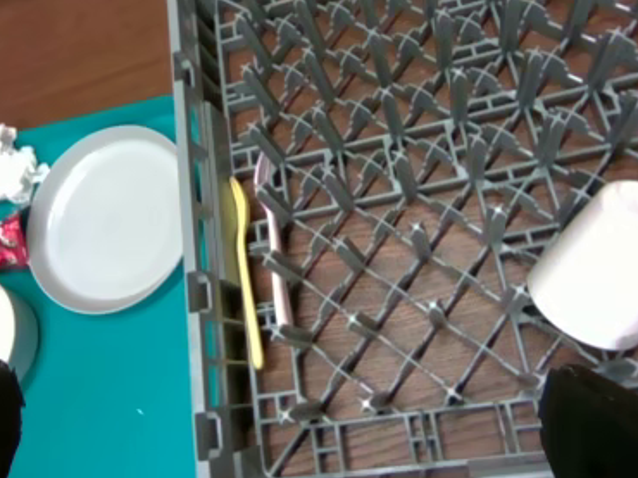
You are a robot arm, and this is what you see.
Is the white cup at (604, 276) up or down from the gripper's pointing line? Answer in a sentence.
Move the gripper down.
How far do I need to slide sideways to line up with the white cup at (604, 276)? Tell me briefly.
Should be 190 mm to the right.
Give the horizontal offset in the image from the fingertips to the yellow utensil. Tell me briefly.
Close to 39 mm to the left.
